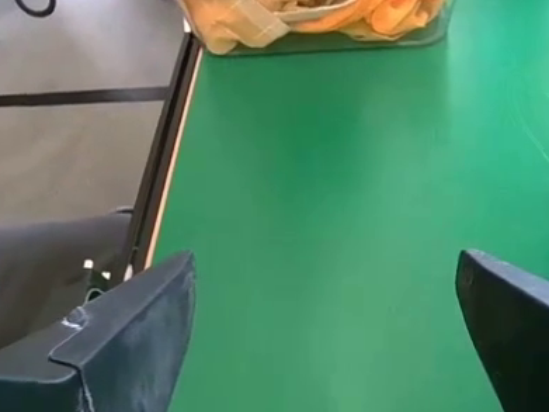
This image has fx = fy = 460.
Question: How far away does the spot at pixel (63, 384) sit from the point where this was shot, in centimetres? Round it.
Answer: 6

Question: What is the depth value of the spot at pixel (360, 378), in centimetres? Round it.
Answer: 26

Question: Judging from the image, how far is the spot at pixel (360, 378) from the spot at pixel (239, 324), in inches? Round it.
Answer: 3

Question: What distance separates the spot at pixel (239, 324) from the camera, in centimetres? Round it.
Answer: 29

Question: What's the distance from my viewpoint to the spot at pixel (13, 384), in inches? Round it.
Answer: 2

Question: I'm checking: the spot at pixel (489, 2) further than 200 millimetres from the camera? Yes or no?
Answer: Yes.

